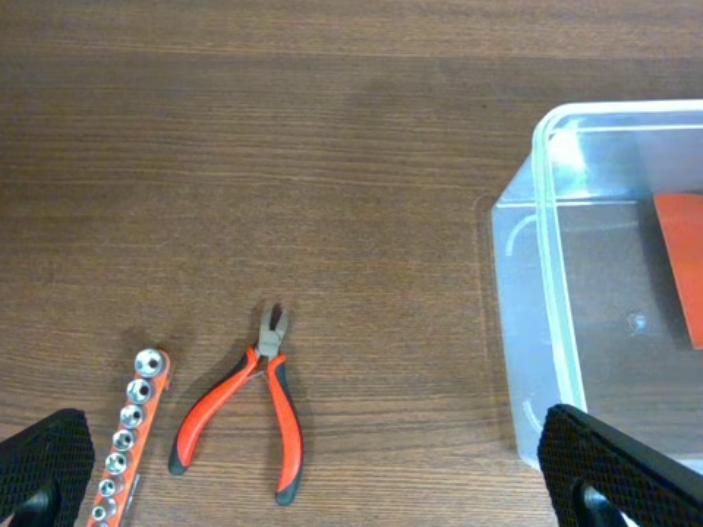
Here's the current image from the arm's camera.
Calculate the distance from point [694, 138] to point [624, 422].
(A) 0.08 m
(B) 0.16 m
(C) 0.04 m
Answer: B
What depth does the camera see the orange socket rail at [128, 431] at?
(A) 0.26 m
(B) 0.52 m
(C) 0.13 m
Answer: A
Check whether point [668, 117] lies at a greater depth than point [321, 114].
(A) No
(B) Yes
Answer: A
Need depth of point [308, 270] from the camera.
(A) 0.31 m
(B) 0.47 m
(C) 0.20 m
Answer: A
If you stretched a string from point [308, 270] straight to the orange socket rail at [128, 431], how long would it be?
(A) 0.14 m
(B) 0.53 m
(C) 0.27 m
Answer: A
